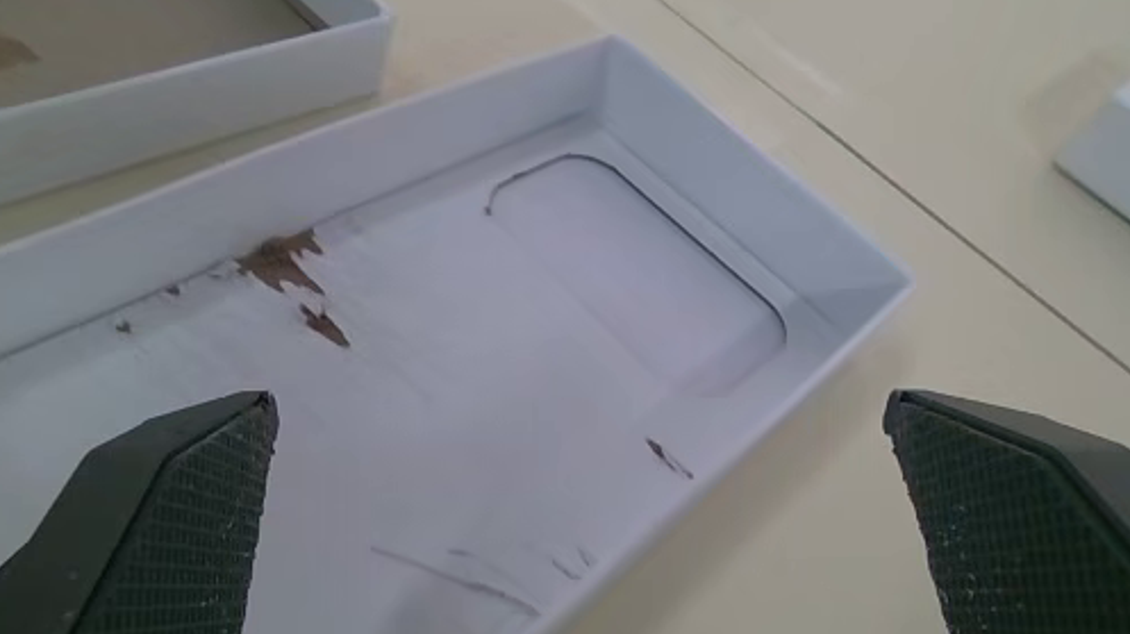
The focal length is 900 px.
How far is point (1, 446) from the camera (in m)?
0.147
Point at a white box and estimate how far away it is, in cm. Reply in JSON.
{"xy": [553, 303], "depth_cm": 20.5}
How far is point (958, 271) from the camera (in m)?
0.254
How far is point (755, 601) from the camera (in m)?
0.164
